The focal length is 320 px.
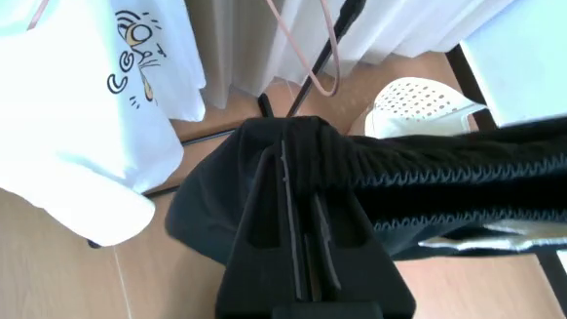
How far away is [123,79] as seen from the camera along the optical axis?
1.428ft

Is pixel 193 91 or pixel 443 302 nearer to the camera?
pixel 193 91

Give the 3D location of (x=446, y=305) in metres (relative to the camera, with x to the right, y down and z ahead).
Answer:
(0.660, 0.592, 1.296)

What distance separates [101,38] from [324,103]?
1.13 metres

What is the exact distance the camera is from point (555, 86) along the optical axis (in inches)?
47.35

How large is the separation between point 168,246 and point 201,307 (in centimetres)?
25.3

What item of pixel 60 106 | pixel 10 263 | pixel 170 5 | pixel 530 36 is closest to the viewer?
pixel 60 106

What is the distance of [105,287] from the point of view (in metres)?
1.09

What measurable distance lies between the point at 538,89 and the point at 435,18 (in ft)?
1.58

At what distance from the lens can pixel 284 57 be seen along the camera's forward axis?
1.22 m

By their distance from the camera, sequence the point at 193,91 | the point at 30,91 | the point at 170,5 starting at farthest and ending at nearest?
1. the point at 193,91
2. the point at 170,5
3. the point at 30,91

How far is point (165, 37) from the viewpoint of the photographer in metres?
0.56

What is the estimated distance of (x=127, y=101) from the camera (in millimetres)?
474

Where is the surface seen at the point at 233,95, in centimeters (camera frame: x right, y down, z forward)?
(-21.3, -27.3, 134.9)

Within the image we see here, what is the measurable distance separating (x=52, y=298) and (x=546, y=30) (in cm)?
198.6

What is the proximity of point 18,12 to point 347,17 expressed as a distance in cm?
47.3

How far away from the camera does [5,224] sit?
1.08 meters

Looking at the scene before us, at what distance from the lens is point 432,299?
1.29 metres

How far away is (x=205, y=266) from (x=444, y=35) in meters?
1.40

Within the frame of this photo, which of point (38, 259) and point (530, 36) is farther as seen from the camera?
point (530, 36)

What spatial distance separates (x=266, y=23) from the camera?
0.89 m

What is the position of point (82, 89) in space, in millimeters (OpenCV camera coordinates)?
(-230, -80, 355)

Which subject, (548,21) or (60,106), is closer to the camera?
(60,106)
